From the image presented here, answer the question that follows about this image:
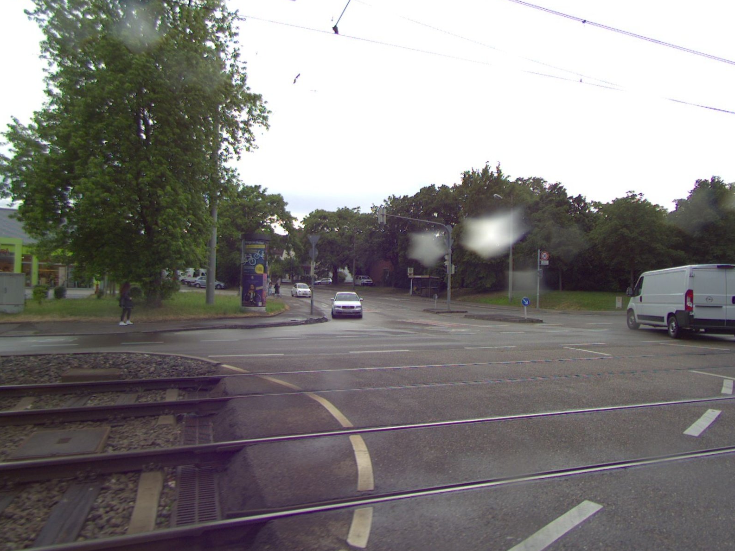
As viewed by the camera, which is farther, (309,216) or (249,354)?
(309,216)

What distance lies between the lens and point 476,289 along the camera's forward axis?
50.8 meters

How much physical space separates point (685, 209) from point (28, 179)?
44.4 meters

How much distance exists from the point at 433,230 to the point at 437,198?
13.2 feet

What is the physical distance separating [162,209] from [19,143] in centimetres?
495

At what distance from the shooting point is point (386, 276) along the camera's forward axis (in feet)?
234

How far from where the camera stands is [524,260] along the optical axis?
151 ft

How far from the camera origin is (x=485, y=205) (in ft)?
162

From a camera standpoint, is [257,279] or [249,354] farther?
[257,279]

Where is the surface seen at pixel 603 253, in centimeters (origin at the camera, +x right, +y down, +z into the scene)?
(1932, -175, 3859)

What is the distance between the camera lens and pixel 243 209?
6362cm

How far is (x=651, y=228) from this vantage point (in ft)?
121

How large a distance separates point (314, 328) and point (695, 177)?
125 ft

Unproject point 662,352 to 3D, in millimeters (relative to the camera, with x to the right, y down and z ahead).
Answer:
(6798, 1707, 10901)

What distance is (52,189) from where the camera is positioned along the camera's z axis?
15876 millimetres

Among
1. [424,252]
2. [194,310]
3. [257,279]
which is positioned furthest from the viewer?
[424,252]

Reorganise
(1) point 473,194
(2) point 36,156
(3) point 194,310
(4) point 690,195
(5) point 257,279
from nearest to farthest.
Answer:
(2) point 36,156, (3) point 194,310, (5) point 257,279, (4) point 690,195, (1) point 473,194

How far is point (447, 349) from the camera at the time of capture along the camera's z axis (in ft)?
34.4

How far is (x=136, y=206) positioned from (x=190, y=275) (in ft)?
154

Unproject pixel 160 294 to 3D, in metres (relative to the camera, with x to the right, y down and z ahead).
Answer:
(-9.24, 0.81, 19.91)

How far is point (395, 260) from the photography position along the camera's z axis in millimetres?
69038

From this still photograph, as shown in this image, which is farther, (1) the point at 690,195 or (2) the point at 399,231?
(2) the point at 399,231

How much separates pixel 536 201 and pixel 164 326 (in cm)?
4449
